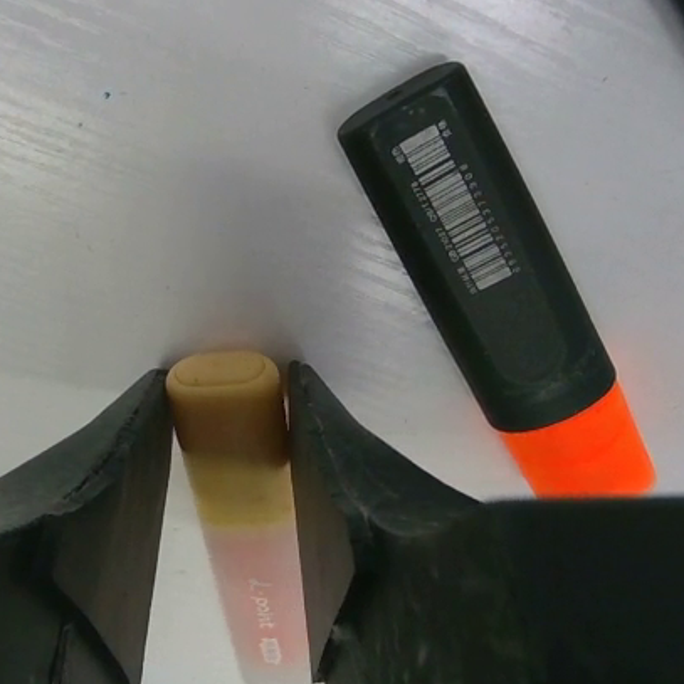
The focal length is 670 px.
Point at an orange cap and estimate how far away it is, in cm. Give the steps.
Location: (589, 456)
Edges: (529, 481), (640, 433)
Apparent span = sqrt((640 - 529)^2 + (481 - 433)^2) = 121 px
Real span ≈ 2.6 cm
Depth = focal length * real span / apparent span = 670 * 2.6 / 121 = 14.4 cm
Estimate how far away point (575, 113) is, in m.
0.12
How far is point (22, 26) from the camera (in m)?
0.11
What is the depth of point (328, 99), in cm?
11.8
